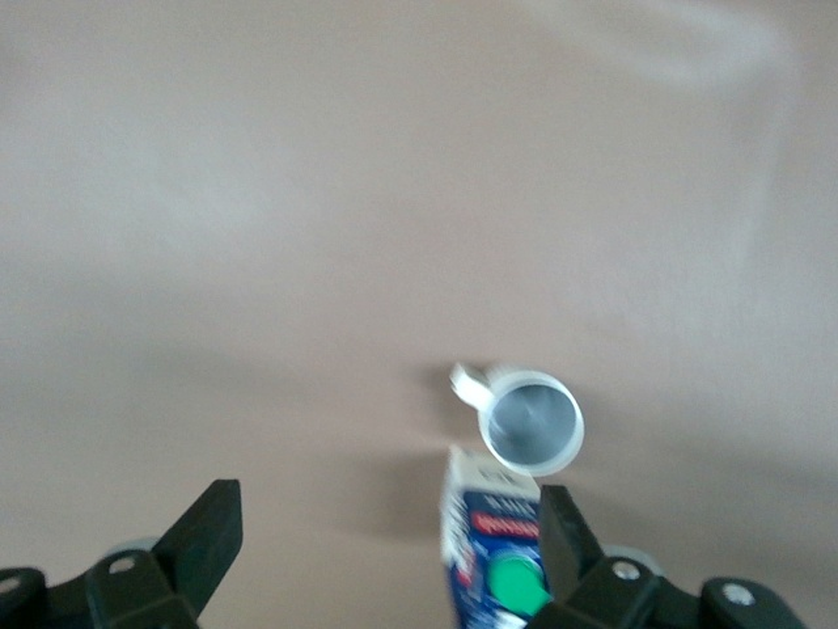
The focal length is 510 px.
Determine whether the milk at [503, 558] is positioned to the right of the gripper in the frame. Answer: yes
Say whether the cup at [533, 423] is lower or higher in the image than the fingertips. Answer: higher
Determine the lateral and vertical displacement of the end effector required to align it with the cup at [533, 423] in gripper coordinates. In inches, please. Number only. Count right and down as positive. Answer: 4.8, 2.9
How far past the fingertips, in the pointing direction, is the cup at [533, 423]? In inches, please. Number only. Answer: 13.5
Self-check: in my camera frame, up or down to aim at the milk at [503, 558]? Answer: down
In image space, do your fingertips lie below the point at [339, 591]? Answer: no
